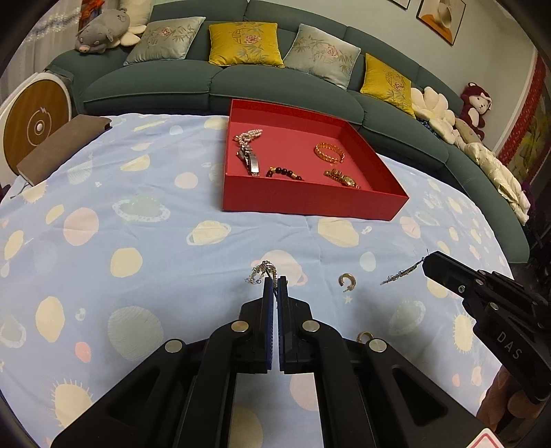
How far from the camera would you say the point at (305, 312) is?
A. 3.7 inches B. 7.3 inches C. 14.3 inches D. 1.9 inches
A.
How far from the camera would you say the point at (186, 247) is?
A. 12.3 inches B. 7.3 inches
B.
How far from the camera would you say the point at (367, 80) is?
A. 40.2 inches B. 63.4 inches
A.
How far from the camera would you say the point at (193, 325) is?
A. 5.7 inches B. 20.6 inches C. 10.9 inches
A.
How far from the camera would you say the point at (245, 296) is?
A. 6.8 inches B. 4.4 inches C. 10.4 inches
A.
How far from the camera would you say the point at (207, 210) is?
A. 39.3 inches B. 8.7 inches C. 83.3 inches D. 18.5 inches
B.
